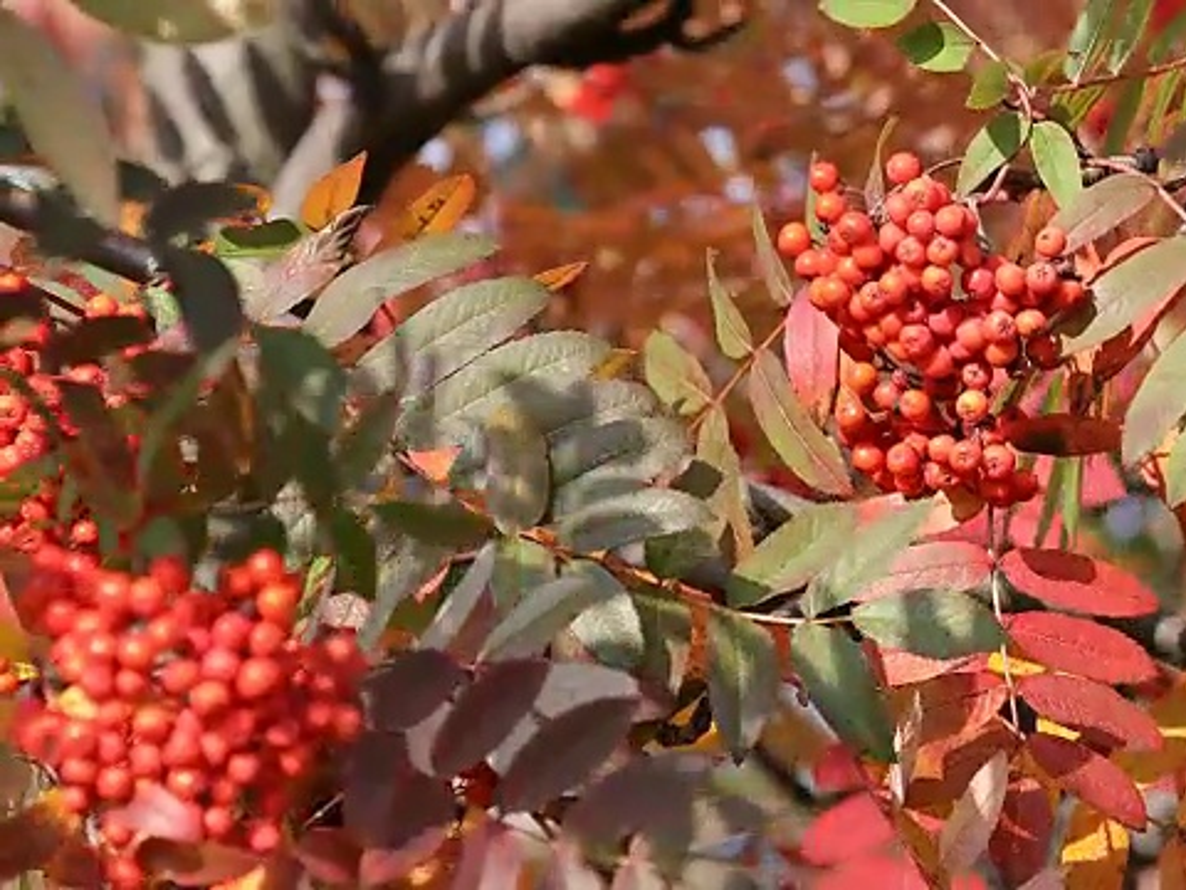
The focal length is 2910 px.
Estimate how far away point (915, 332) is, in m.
0.806
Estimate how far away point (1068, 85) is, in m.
0.850
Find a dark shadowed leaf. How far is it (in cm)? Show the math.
Position in the image: (450, 334)
Edge pixels: (359, 381), (542, 285)
Size in pixels = √((542 - 359)² + (381 - 285)²) = 207 px
True size ≈ 5.5 cm
Depth = focal length · true size / size in pixels = 2910 · 5.5 / 207 = 77.3 cm
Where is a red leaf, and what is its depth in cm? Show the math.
Position in the image: (1078, 584)
Edge pixels: (1004, 562), (1157, 606)
Size in pixels = √((1157 - 1004)² + (606 - 562)²) = 159 px
True size ≈ 4.7 cm
Depth = focal length · true size / size in pixels = 2910 · 4.7 / 159 = 86.0 cm
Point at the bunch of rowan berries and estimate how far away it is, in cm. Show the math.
Position in the image: (930, 330)
Edge pixels: (885, 161), (992, 505)
Size in pixels = √((992 - 885)² + (505 - 161)²) = 360 px
True size ≈ 10.0 cm
Depth = focal length · true size / size in pixels = 2910 · 10.0 / 360 = 80.8 cm
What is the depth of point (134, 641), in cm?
66.4
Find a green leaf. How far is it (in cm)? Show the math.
Position in the image: (389, 280)
Edge pixels: (302, 327), (483, 236)
Size in pixels = √((483 - 302)² + (327 - 236)²) = 203 px
True size ≈ 5.4 cm
Depth = focal length · true size / size in pixels = 2910 · 5.4 / 203 = 77.4 cm
